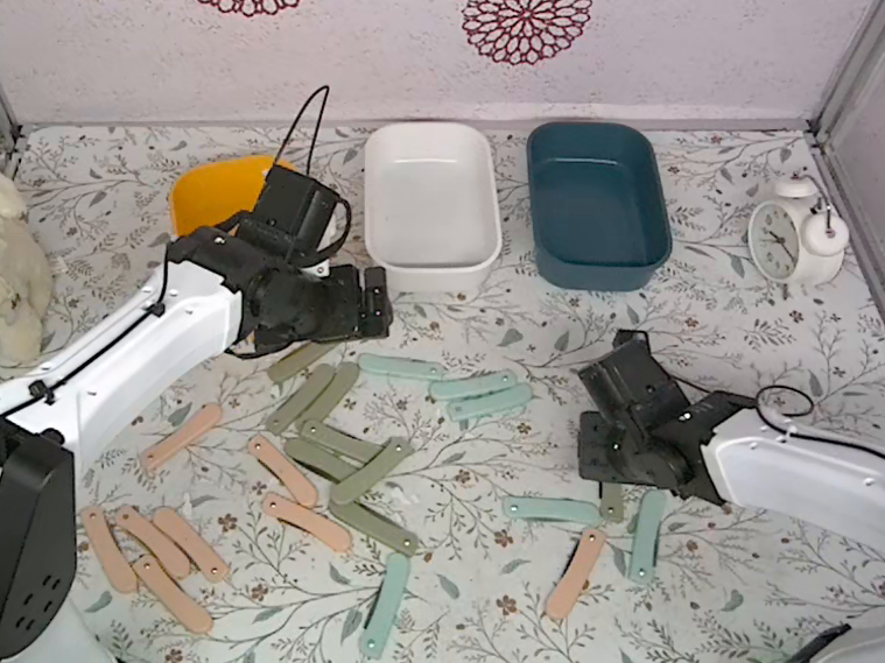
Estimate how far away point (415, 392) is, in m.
0.974
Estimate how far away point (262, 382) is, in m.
0.984
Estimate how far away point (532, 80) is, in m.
1.231
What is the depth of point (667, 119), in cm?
127.6
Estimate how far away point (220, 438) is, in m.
0.943
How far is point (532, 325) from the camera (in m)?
1.033
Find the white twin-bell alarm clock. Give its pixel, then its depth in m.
(786, 240), 1.033 m
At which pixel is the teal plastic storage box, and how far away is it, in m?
(595, 185), 1.213 m
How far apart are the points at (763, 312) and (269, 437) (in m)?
0.604
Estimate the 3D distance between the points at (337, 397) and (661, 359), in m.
0.377
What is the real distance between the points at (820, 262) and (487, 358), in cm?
39.3
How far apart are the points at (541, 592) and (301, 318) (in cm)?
36.9
